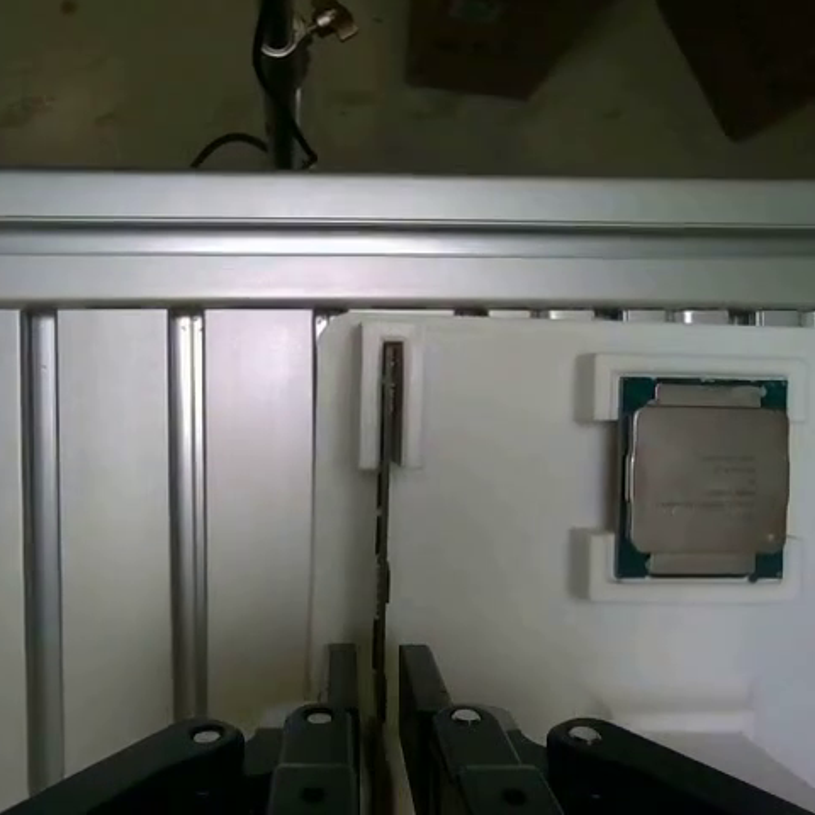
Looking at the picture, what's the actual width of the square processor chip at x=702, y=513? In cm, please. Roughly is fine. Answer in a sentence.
The square processor chip at x=702, y=513 has a width of 4 centimetres.
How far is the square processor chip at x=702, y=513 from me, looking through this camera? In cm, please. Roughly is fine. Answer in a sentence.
Relative to the camera, the square processor chip at x=702, y=513 sits at a depth of 17 centimetres.
